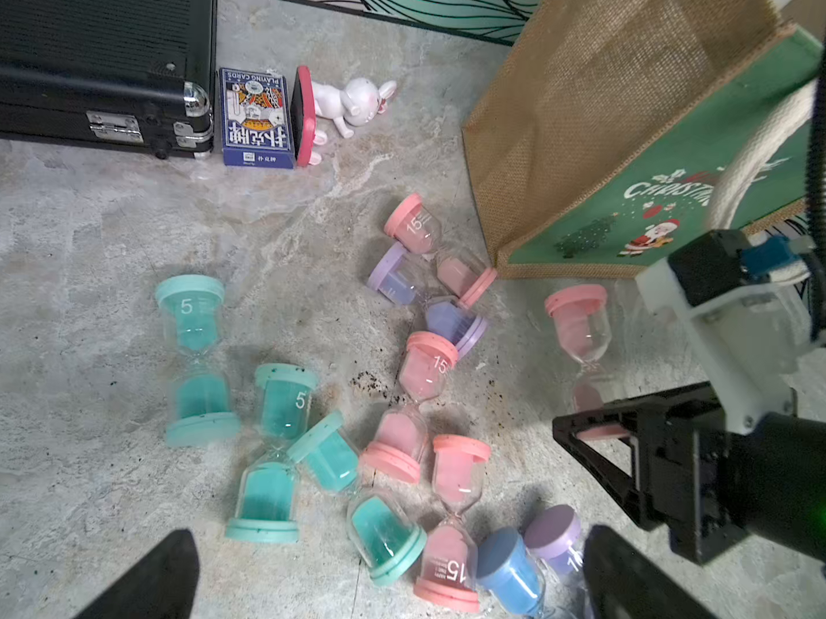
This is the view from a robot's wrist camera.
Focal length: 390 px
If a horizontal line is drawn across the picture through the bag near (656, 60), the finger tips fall below it.
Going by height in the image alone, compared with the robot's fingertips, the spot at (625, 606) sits lower.
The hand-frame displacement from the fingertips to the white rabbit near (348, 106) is 3.7 cm to the left, 9.3 cm up and 34.4 cm forward.
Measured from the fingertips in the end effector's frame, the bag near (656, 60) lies 16.5 cm to the right, 11.5 cm up and 21.8 cm forward.
